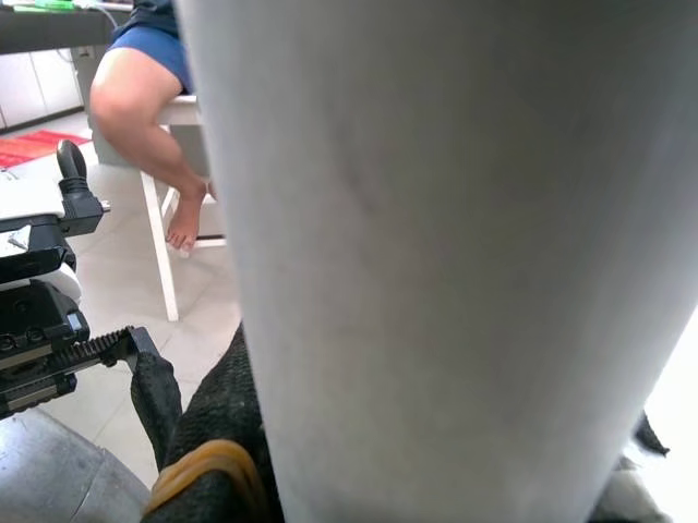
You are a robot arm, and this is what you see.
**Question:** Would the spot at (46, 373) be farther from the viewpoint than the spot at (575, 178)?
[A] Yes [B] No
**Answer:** A

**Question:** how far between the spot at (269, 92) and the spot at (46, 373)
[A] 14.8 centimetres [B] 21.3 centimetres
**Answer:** B

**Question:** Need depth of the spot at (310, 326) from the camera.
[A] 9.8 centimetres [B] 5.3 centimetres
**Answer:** B

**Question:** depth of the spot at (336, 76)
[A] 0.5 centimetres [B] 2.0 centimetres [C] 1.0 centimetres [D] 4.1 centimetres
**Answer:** D

